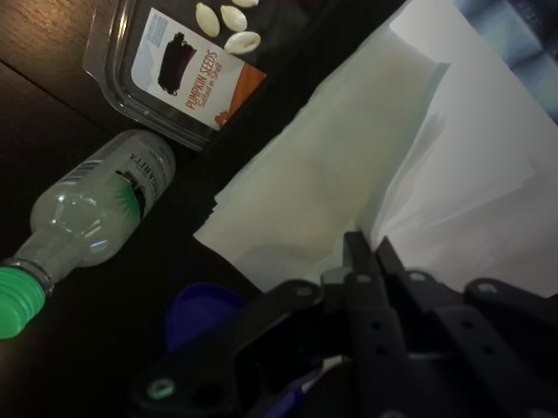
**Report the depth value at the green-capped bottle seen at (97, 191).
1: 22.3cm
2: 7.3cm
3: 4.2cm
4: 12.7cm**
1

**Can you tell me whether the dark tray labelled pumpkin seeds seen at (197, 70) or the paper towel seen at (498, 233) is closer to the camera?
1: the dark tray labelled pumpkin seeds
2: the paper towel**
2

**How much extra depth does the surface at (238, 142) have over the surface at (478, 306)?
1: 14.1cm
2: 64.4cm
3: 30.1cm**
1

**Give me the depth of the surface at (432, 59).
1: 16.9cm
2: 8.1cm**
1

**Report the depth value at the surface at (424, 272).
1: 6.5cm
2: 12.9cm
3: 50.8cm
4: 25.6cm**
2

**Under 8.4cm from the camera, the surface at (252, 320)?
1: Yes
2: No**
2

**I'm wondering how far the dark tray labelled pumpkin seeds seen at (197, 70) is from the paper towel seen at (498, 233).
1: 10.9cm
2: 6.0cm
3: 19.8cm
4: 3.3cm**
3

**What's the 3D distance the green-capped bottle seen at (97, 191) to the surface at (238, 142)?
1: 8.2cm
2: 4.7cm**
1

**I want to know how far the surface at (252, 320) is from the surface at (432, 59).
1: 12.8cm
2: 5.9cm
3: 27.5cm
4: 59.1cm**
1

